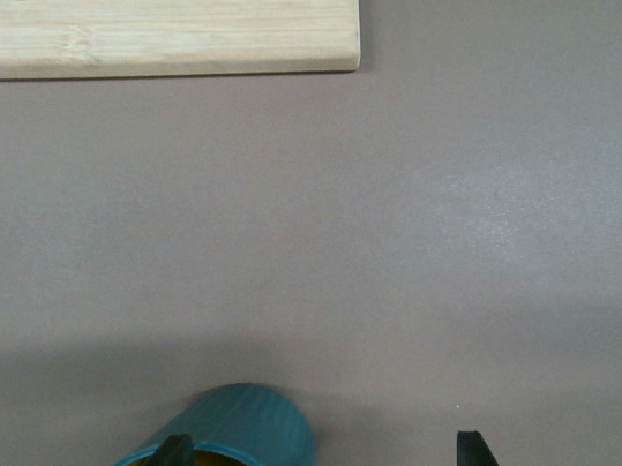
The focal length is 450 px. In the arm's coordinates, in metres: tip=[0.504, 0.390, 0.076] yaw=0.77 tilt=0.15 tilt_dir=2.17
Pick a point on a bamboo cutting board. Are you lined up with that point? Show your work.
Bamboo cutting board: at (36, 39)
Going straight down, the gripper lands at: (331, 394)
Gap right in the image ≈ -0.144 m
Gap up in the image ≈ 0.181 m
Image right, in the arm's axes = (cos(yaw), sin(yaw)) = (cos(0.77), sin(0.77)) = (0.718, 0.696)
Image up, in the arm's axes = (-sin(yaw), cos(yaw)) = (-0.696, 0.718)
Move = gap right · image right + gap up · image up = -0.144 · (0.718, 0.696) + 0.181 · (-0.696, 0.718) = (-0.229, 0.030) m
New position = tip + move = (0.504, 0.390) + (-0.229, 0.030) = (0.275, 0.420) m
Length of the move = √((-0.229)² + 0.030²) = 0.231 m
Lined up (within 0.02 m)? 0.231 ≥ 0.02, so no
